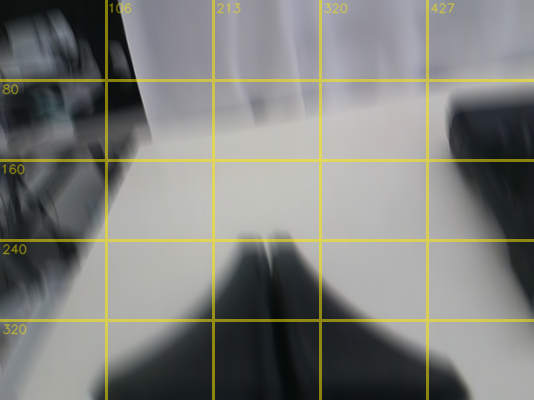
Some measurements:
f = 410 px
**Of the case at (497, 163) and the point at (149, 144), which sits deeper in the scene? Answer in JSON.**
{"result": "point at (149, 144)"}

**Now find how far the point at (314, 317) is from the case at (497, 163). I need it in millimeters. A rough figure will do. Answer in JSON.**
{"result_mm": 383}

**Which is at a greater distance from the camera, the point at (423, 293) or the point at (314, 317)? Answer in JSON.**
{"result": "point at (423, 293)"}

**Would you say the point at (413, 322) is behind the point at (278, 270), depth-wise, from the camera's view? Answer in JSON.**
{"result": true}

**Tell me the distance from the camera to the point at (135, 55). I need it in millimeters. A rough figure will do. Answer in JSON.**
{"result_mm": 628}

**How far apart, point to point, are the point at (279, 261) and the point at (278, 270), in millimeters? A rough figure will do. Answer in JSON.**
{"result_mm": 5}

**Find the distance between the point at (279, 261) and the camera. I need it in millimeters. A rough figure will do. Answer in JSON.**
{"result_mm": 102}

